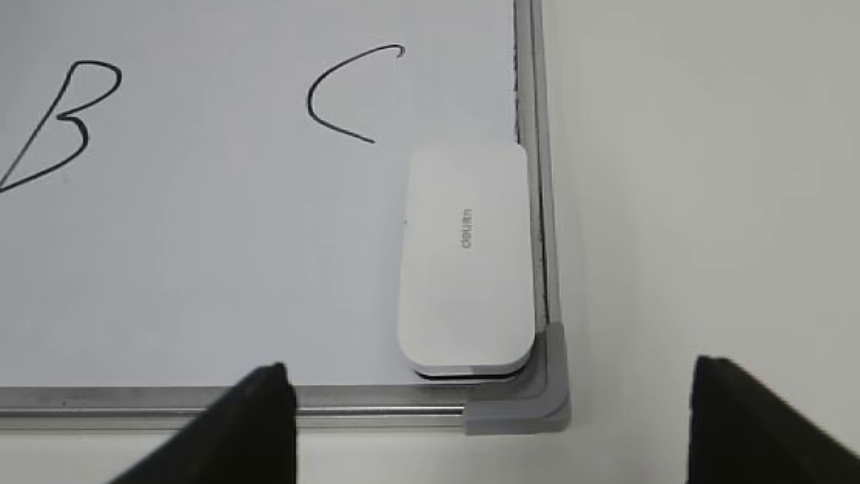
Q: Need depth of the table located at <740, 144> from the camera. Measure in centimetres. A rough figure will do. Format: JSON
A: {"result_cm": 43}
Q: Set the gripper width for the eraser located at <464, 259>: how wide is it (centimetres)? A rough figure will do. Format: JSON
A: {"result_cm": 6}
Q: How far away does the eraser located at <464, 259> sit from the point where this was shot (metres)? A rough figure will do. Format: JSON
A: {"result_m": 0.35}
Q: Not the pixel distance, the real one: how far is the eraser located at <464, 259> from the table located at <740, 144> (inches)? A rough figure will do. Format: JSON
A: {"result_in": 7}
